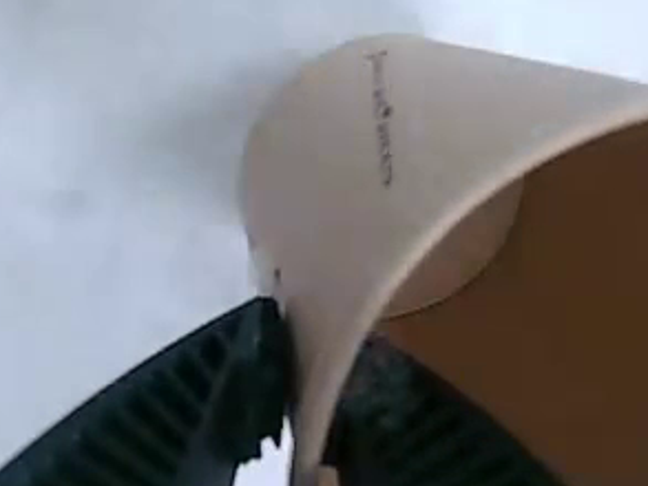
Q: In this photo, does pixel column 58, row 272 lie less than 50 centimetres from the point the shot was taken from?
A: yes
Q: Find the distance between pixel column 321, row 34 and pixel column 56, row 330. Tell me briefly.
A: Measured point to point, pixel column 321, row 34 and pixel column 56, row 330 are 7.9 centimetres apart.
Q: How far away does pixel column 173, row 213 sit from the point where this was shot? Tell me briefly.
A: From the lens, pixel column 173, row 213 is about 19.9 centimetres away.
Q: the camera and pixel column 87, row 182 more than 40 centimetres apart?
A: no
